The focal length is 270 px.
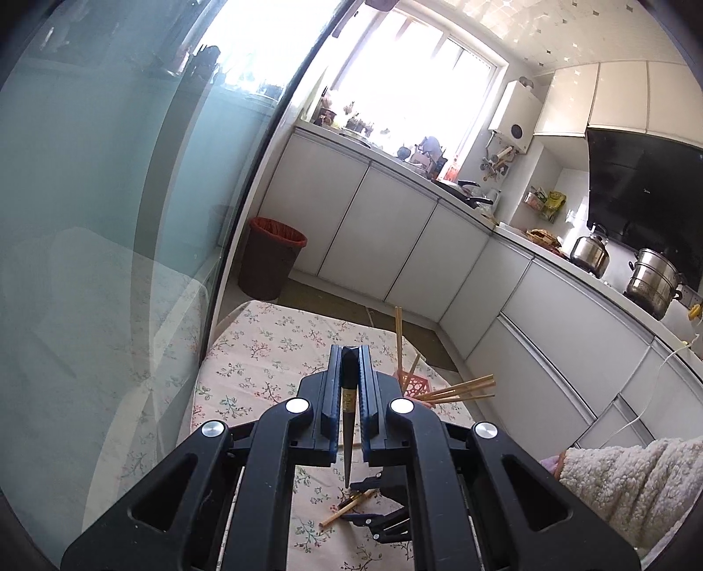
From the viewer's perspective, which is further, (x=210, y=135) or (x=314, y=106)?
(x=314, y=106)

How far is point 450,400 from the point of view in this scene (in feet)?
1.323

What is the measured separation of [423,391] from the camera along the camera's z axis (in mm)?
472

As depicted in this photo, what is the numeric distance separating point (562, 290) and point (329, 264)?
3.671 feet

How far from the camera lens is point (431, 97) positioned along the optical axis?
1.622m

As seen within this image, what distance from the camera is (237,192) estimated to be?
34.6cm

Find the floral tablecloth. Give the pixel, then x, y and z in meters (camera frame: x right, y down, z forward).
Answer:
[264,365], at (-0.163, 0.144, 0.473)

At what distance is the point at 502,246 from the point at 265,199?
124.7cm

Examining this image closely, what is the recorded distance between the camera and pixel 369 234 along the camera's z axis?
1.347 meters

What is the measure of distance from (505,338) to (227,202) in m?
1.212

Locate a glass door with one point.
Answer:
(110,220)

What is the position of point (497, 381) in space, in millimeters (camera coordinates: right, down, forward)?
(650, 421, 1039)

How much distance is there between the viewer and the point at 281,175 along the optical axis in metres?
1.170

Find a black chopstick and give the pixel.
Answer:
(348, 422)

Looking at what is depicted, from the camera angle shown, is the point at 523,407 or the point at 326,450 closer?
the point at 326,450

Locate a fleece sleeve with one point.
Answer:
(628, 479)

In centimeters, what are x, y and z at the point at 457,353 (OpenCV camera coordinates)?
(59.0, 37.0, 141.1)

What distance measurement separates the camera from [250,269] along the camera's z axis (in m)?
1.083

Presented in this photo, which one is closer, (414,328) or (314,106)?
(314,106)

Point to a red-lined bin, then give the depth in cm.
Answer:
[275, 255], 104.8 cm

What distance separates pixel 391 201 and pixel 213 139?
1.189 meters

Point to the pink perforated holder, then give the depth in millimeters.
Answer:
(415, 387), 483 millimeters

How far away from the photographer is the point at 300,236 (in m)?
1.201
